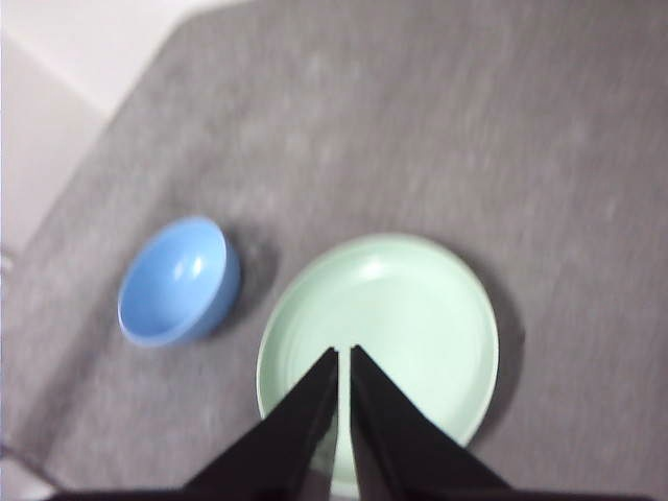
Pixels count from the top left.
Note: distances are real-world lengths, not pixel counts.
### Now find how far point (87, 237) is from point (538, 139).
61.1 centimeters

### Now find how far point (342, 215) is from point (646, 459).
30.8 centimeters

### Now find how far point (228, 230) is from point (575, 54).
39.6 centimeters

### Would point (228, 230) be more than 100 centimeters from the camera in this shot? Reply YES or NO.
NO

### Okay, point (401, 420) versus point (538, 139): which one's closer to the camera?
point (401, 420)

